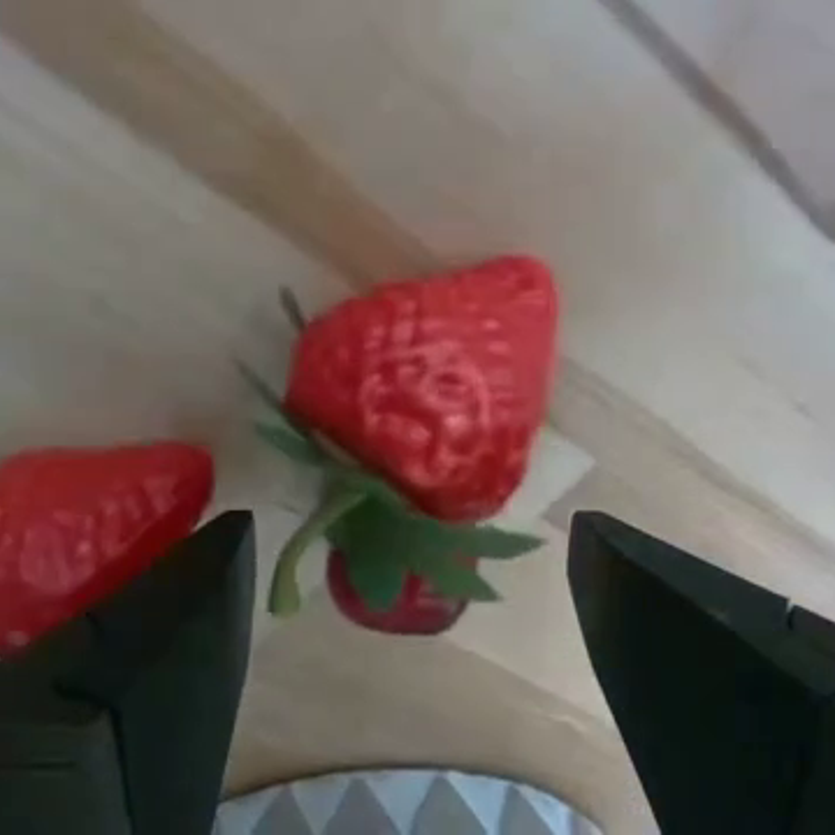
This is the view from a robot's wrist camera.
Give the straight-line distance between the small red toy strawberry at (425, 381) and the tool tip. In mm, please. approx. 37 millimeters
